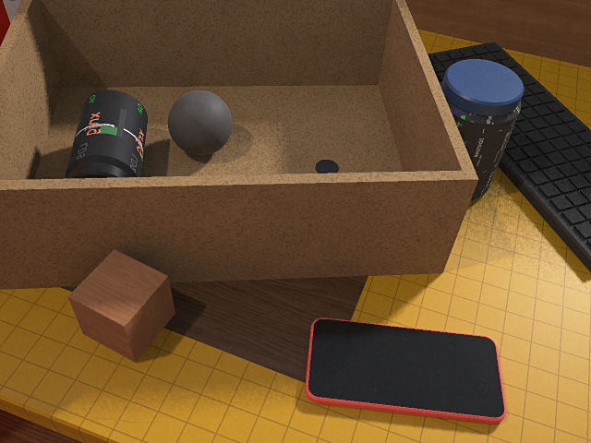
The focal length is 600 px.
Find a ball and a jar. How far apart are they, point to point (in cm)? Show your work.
Ball: pixel (199, 123), depth ≈ 58.9 cm
Jar: pixel (109, 137), depth ≈ 55.1 cm
Difference in the image plane ≈ 8.0 cm
Depth difference = 58.9 − 55.1 = 3.8 cm
Total distance = √(difference in the image plane² + depth difference²) = √(8.0² + 3.8²) = 8.9 cm
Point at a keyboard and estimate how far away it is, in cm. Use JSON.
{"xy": [542, 151], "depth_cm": 64.8}
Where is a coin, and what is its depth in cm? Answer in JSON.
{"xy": [326, 166], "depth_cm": 63.2}
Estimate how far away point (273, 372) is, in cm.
47.5
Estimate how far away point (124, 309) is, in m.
0.44
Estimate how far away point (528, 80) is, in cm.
73.7
